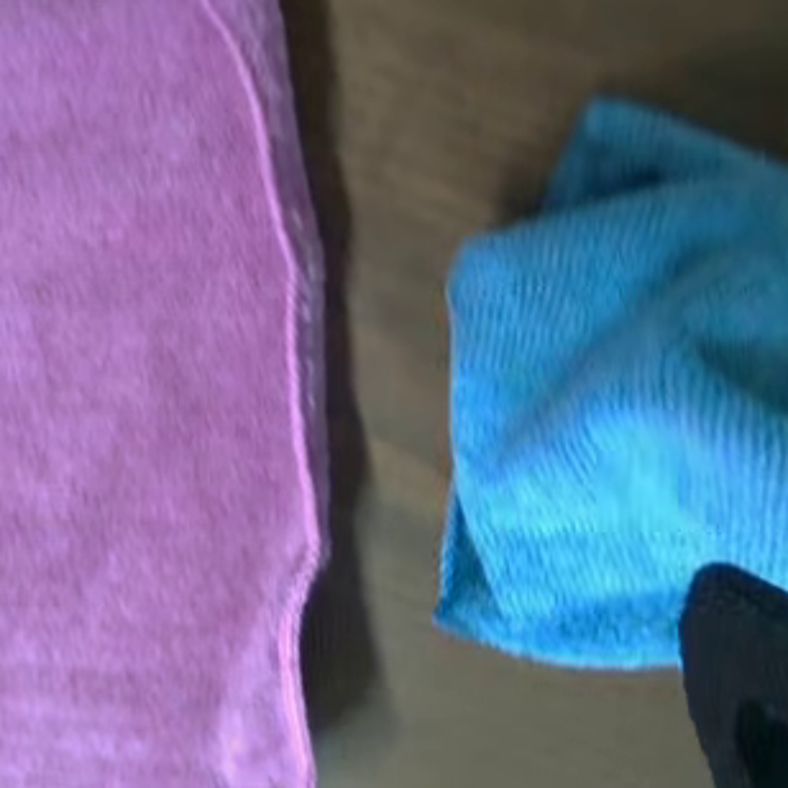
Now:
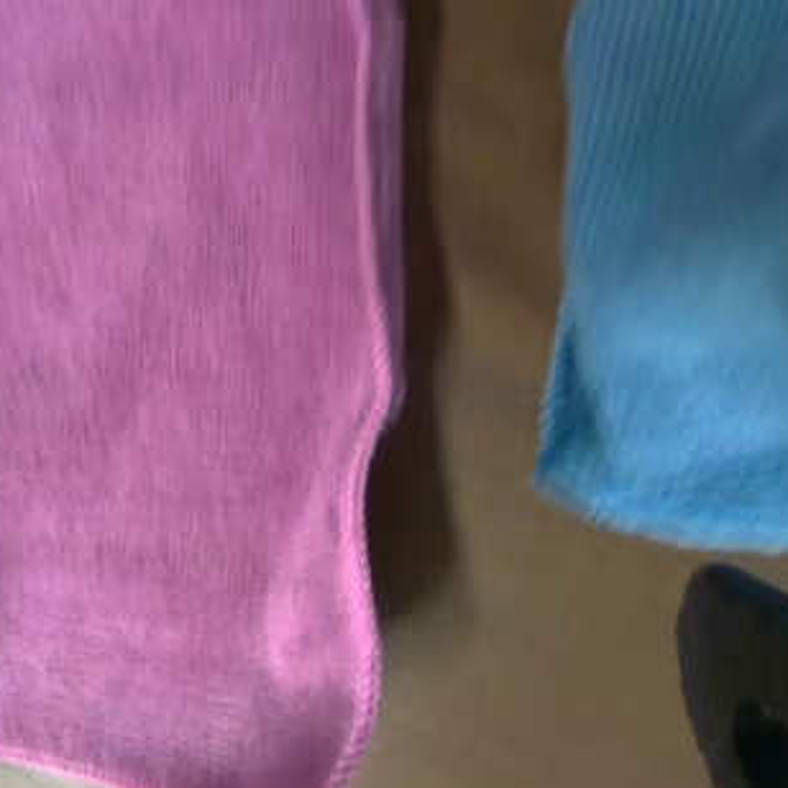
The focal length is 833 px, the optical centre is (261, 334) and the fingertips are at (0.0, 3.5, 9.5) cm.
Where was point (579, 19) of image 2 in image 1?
[455, 273]
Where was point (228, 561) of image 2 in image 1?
[187, 682]
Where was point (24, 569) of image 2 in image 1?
[6, 692]
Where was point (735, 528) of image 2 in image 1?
[597, 652]
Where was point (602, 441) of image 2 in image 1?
[489, 585]
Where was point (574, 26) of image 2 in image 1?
[452, 277]
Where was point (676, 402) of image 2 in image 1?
[543, 557]
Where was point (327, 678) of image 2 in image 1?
[272, 785]
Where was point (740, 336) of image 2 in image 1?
[584, 513]
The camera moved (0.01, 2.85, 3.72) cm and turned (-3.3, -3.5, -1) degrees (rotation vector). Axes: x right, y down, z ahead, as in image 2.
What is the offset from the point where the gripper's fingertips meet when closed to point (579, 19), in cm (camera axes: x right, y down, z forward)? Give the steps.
Same point in image 1: (455, 273)
Lens distortion: small
Corrected for the turn = (455, 273) rotated by (3.3, 3.5, 1) degrees = (512, 227)
Disparity in y = 227 − 19 = 208 px
Pixels from centre = 227 − 334 = -107 px
Depth = (focal length × move down − pixels from centre × move ahead) ÷ disparity = (833 × 2.85 − (-107) × 3.72) ÷ 208 = (2374.05 − (-398.04)) ÷ 208 = 2772.09 ÷ 208 = 13.3 cm
Right of the camera = (x − centre x) × depth ÷ focal length = (579 − 261) × 13.3 ÷ 833 = 5.1 cm
Down from the camera = (y − centre y) × depth ÷ focal length = (19 − 334) × 13.3 ÷ 833 = -5.0 cm
Offset = (right, down, depth) − fingertips = (5.1, -5.0, 13.3) − (0.0, 3.5, 9.5) = (5.1, -8.5, 3.8) cm
Would closing now pinch that exact spot? no
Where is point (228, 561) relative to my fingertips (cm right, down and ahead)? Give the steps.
Same point in image 1: (187, 682)
Lens distortion: small
Corrected for the turn = (187, 682) rotated by (3.3, 3.5, 1) degrees = (234, 625)
Disparity in y = 625 − 561 = 64 px
Pixels from centre = 625 − 334 = 291 px
Depth = (focal length × move down − pixels from centre × move ahead) ÷ disparity = (833 × 2.85 − 291 × 3.72) ÷ 64 = (2374.05 − 1082.52) ÷ 64 = 1291.53 ÷ 64 = 20.2 cm
Right of the camera = (x − centre x) × depth ÷ focal length = (228 − 261) × 20.2 ÷ 833 = -0.8 cm
Down from the camera = (y − centre y) × depth ÷ focal length = (561 − 334) × 20.2 ÷ 833 = 5.5 cm
Offset = (right, down, depth) − fingertips = (-0.8, 5.5, 20.2) − (0.0, 3.5, 9.5) = (-0.8, 2.0, 10.7) cm
Would closing now pinch that exact spot? no
